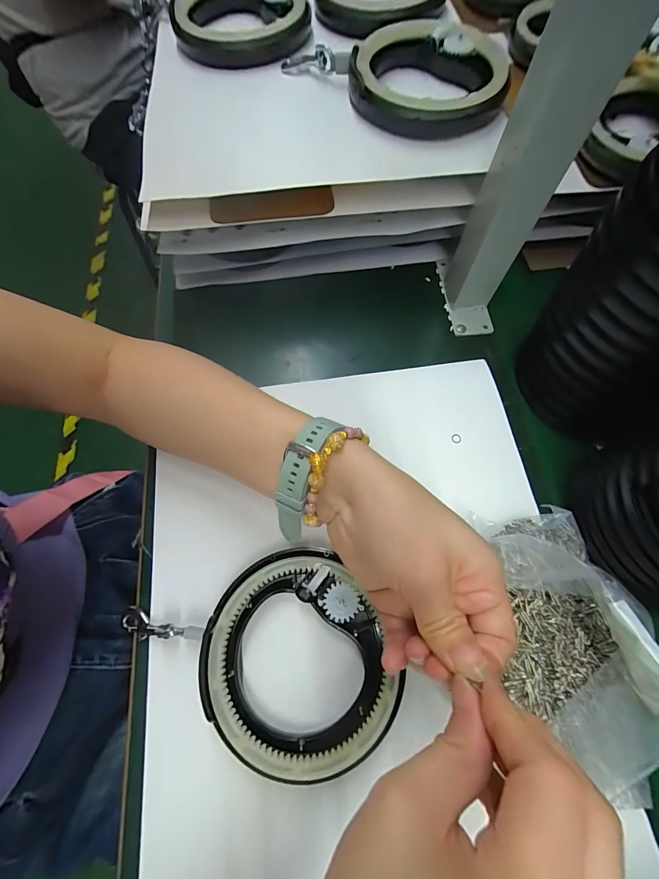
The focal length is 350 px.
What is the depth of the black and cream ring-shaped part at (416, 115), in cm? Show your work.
Endpoints: (348, 80), (509, 80)
Actual size ≈ 13.5 cm
Size in the image = 509 − 348 = 161 px
Depth = focal length × actual size ÷ size in the image = 350 × 13.5 ÷ 161 = 29.3 cm
